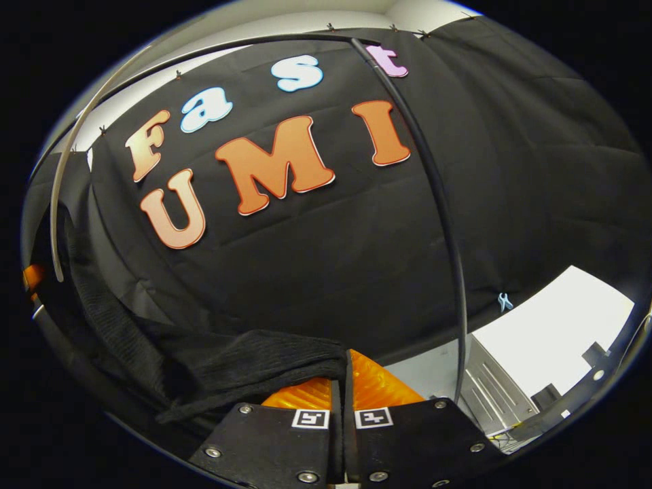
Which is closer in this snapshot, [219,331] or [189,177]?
[189,177]

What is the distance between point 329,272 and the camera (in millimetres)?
866

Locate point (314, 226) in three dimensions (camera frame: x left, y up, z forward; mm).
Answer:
(42, 77, 811)

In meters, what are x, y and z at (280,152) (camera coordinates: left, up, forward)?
(0.169, 0.383, 0.716)

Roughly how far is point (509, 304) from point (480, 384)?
2.381 feet

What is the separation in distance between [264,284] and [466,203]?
99.7cm

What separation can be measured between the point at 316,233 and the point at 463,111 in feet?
3.263

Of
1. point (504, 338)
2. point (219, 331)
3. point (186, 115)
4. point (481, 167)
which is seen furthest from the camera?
point (219, 331)

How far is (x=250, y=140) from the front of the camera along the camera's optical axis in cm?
69.5

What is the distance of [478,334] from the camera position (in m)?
0.445

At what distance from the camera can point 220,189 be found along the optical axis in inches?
29.15

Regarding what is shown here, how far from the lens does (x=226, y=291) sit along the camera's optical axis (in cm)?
87.6

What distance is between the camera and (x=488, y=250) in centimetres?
88.4

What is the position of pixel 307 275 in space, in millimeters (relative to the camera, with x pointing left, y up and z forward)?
(76, -142, 866)

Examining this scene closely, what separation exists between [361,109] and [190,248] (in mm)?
956

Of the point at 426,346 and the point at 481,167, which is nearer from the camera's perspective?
the point at 481,167

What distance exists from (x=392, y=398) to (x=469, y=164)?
3.515 feet

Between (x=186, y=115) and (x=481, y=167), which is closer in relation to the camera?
(x=186, y=115)

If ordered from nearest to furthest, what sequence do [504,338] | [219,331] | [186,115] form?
[504,338], [186,115], [219,331]

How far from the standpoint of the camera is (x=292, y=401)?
75 millimetres

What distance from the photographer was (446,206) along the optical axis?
0.276m

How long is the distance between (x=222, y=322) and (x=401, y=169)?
115.0cm

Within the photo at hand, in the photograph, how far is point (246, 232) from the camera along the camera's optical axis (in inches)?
31.62
